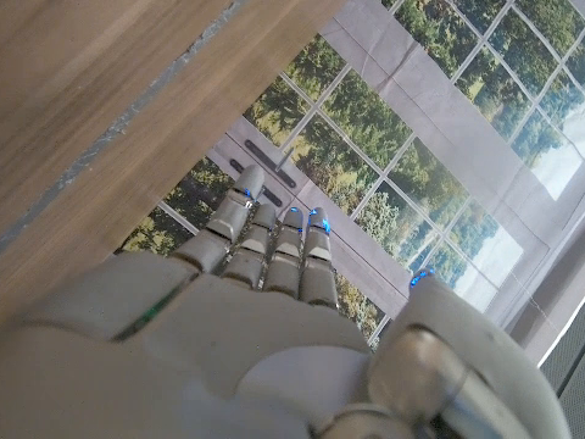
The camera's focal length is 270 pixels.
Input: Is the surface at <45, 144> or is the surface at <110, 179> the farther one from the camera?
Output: surface at <110, 179>
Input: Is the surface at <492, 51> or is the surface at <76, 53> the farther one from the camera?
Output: surface at <492, 51>
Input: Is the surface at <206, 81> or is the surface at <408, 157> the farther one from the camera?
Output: surface at <408, 157>
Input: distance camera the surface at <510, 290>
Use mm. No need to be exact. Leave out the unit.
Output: 610
